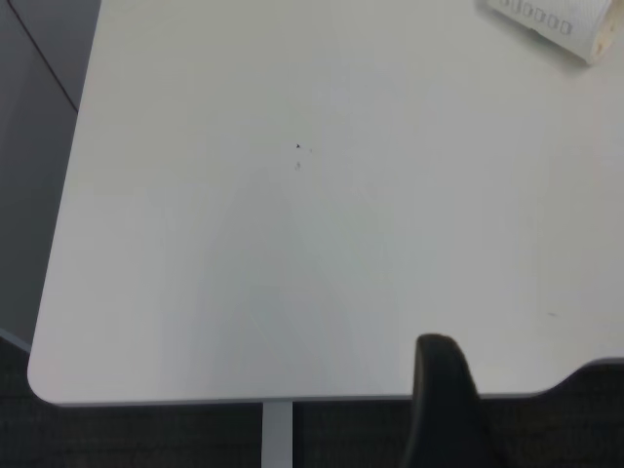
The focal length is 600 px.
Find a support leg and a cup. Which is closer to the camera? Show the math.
Support leg: at (275, 433), depth ≈ 123.6 cm
Cup: at (546, 23), depth ≈ 57.5 cm
Comparison: 57.5 < 123.6
Closer: cup
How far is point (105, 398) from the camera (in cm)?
48.0
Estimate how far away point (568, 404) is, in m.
1.249
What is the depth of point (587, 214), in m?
0.518
